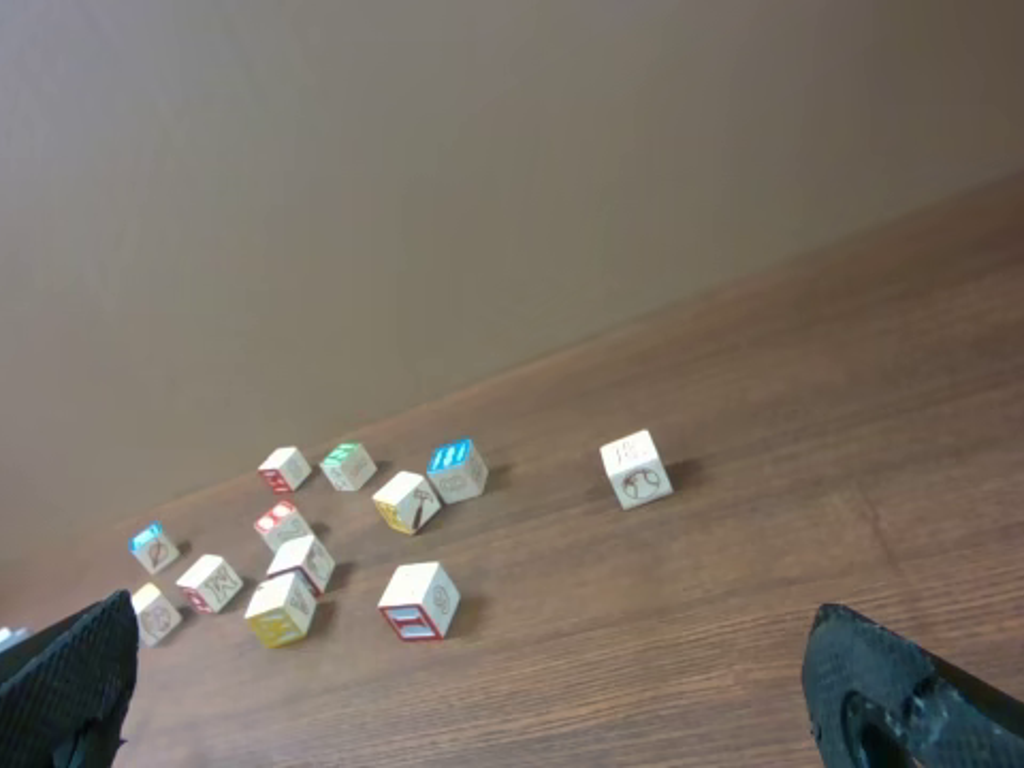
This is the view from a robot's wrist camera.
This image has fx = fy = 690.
* **measured distance the blue-faced cube at column 457, row 468 to the yellow-faced cube at column 280, row 609:** 143 millimetres
* **dist the cream cube at column 419, row 606 to the shell-and-W cube at column 346, row 466:** 223 millimetres
* **gripper opening for the cream cube at column 419, row 606:** 38 millimetres
* **nearest pick (the shell-and-W cube at column 346, row 466, the blue-faced cube at column 457, row 468):** the blue-faced cube
